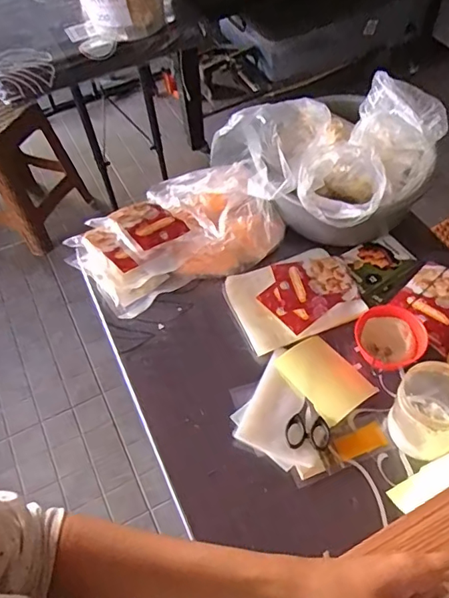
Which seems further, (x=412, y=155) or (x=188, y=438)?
(x=412, y=155)

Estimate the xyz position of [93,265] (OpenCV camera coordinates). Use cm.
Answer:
(-22.7, -5.7, 86.2)

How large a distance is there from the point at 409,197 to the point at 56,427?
121.2 centimetres

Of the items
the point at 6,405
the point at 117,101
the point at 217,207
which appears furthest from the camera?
the point at 117,101

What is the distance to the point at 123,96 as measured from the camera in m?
2.409

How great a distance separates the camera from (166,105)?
2.160 metres

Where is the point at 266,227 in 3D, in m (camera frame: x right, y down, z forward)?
(0.073, -0.124, 0.861)

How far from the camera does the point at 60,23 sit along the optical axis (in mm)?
1581

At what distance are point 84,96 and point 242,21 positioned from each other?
0.774m

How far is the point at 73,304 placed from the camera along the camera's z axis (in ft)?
5.710

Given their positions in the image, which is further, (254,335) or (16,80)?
(16,80)

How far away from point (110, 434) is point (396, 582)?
126.5 centimetres

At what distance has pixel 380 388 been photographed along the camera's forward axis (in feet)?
2.372

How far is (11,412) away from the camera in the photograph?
1562 mm

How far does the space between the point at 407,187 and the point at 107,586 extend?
2.245 ft

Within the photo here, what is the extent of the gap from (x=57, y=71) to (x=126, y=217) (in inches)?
31.36

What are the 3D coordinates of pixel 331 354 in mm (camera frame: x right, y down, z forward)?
(165, 87, 762)

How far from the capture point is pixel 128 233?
0.826m

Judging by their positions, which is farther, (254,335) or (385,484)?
(254,335)

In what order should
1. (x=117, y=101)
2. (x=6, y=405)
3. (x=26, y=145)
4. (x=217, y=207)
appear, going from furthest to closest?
(x=117, y=101)
(x=26, y=145)
(x=6, y=405)
(x=217, y=207)

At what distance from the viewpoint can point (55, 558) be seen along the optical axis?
353 millimetres

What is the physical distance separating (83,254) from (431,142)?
23.85 inches

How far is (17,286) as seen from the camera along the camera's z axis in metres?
1.787
